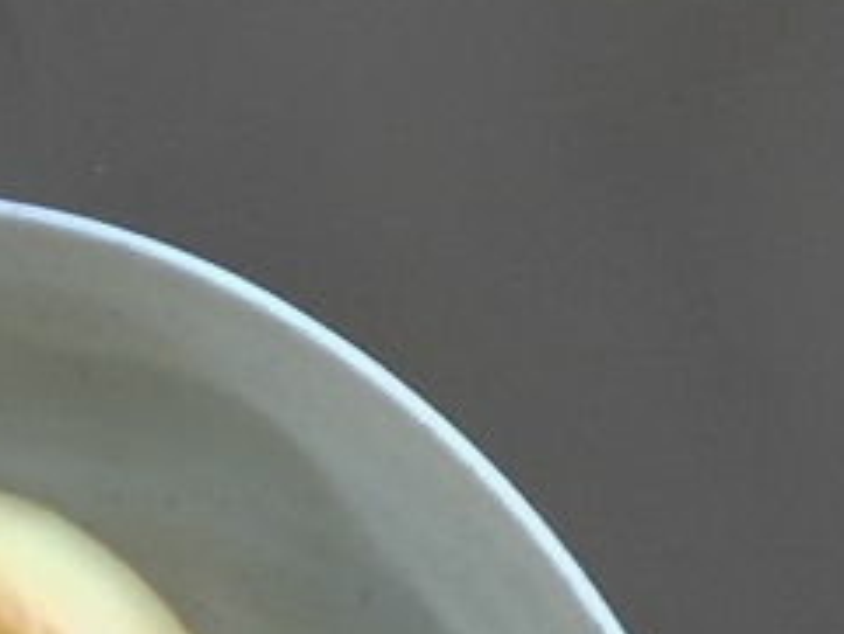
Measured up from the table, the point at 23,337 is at 20.2 centimetres.
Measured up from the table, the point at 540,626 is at 19.3 centimetres.
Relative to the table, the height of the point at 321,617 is 18.9 centimetres.
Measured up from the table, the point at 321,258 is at 0.0 centimetres.
